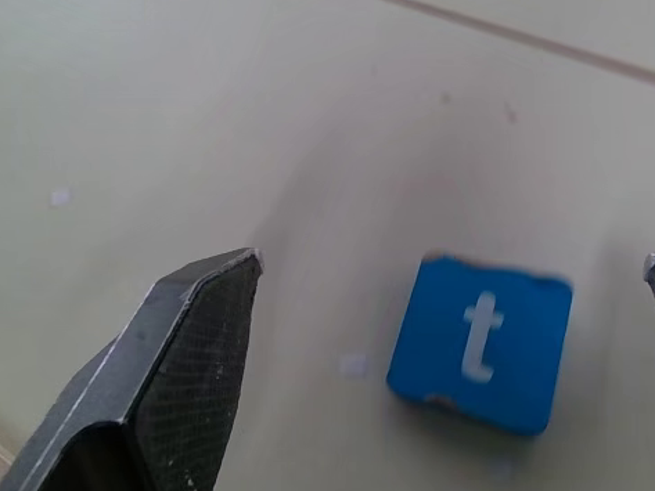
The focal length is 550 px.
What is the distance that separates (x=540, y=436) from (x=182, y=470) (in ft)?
0.228

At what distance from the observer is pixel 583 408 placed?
0.103 meters

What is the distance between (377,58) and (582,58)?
5.9 cm

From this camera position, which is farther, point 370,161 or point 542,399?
point 370,161

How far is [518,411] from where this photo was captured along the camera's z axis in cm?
9.6

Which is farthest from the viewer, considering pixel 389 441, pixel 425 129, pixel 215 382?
pixel 425 129

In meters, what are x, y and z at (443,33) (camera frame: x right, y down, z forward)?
(0.035, -0.064, 0.162)

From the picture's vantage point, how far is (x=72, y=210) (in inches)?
5.70

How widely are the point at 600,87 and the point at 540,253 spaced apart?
0.058 metres

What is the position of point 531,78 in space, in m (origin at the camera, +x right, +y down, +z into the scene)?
(0.057, -0.047, 0.149)

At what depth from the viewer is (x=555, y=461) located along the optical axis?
0.100 meters

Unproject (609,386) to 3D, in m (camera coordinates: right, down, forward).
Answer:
(0.055, 0.028, 0.104)

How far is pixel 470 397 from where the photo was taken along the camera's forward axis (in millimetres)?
98

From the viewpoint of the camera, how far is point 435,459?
105 millimetres

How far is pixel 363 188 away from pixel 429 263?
34 mm

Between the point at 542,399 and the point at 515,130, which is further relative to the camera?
the point at 515,130

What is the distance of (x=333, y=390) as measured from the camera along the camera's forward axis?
0.113 m

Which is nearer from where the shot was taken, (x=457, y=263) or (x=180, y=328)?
(x=180, y=328)

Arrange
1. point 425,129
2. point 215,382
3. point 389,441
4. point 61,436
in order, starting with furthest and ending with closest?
point 425,129, point 389,441, point 215,382, point 61,436

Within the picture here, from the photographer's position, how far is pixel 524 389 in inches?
3.82

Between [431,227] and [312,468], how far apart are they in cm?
5.9

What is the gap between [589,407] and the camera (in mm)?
103

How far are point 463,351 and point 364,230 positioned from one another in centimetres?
4.1
